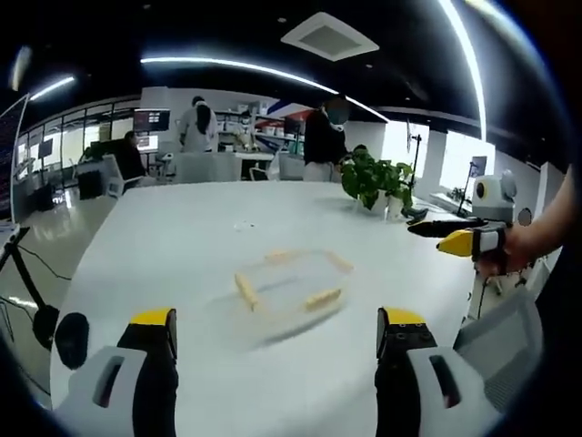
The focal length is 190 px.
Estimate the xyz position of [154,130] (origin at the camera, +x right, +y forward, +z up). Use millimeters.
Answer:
(-2090, 2283, 1430)

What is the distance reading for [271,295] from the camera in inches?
12.73

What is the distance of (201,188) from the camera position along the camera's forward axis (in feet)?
3.066

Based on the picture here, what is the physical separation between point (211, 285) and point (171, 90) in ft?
18.219

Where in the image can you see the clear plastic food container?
(286,293)

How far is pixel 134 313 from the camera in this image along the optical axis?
0.210 m

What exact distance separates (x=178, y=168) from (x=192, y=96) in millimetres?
4358

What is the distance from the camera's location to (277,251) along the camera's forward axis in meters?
0.465

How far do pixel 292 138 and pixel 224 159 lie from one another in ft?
12.547

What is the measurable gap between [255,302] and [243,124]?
5.446 m

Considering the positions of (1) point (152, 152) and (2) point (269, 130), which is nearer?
(1) point (152, 152)

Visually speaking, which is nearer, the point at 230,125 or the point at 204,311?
the point at 204,311

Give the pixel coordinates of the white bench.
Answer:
(183, 246)

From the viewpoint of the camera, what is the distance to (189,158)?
1.270 m

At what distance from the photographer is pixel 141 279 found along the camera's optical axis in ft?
0.930

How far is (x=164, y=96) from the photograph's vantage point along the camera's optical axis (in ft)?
11.351

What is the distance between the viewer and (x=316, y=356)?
0.701ft

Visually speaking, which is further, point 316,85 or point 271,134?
point 271,134

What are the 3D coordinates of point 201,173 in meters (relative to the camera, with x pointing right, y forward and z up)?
(-0.640, 1.335, 0.359)

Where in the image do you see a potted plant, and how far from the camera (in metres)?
(377, 180), 0.754 metres
